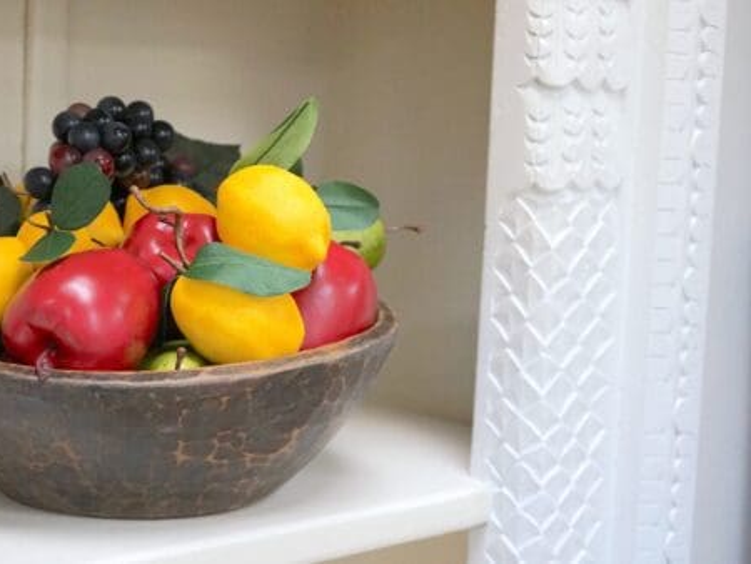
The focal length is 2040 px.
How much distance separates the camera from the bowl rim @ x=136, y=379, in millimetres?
About 995 millimetres.
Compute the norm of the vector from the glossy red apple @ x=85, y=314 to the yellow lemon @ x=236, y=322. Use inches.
Around 3.0 inches, point to point.
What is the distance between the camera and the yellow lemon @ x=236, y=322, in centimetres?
Close to 102.6 centimetres.
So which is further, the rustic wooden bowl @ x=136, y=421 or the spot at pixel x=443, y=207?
The spot at pixel x=443, y=207, I'd say.
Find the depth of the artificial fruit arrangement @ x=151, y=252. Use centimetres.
That's 106.8 centimetres.
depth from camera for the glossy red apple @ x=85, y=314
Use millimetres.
Close to 1007 millimetres.
